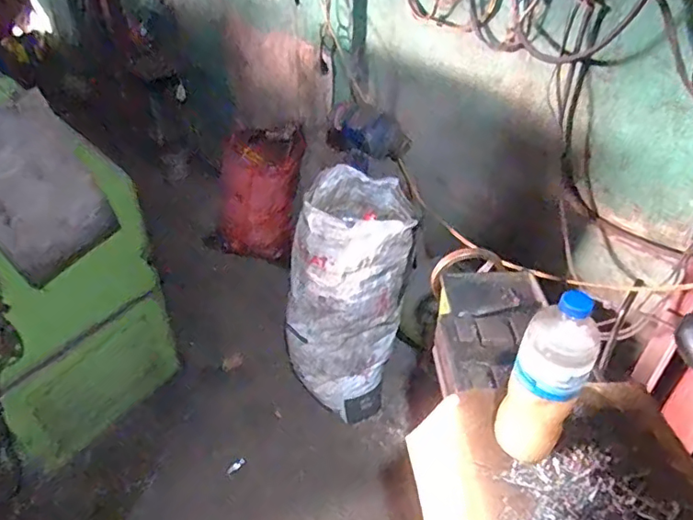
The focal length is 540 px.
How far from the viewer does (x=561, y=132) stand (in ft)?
5.136

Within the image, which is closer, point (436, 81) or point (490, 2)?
point (490, 2)

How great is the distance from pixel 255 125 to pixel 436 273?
1770 millimetres

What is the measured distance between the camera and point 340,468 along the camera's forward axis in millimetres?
1689

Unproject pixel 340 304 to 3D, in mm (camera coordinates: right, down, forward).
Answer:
(-17, 126, 1525)

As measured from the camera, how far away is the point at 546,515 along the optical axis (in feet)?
2.067

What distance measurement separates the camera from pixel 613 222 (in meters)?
1.587

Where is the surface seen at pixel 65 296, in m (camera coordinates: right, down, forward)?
(-0.745, 0.096, 1.427)

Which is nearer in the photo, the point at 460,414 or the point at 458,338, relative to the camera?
the point at 460,414

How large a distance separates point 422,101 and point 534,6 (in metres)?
0.487

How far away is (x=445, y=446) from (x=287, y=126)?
1.818 m

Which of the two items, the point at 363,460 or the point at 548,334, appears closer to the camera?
the point at 548,334

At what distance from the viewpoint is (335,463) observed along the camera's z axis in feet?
5.571

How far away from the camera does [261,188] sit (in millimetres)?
2352

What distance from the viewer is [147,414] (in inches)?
67.89

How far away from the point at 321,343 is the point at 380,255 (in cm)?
38.5

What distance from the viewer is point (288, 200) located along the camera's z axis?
2.384 m

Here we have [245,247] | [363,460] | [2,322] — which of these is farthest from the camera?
[245,247]

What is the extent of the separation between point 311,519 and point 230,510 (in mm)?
237

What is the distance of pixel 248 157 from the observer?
228.2 cm

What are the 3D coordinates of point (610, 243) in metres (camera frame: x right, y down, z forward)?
(0.794, -0.048, 1.615)

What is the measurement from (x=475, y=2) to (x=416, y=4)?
9.70 inches

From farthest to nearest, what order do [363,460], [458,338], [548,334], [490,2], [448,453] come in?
[363,460]
[490,2]
[458,338]
[448,453]
[548,334]
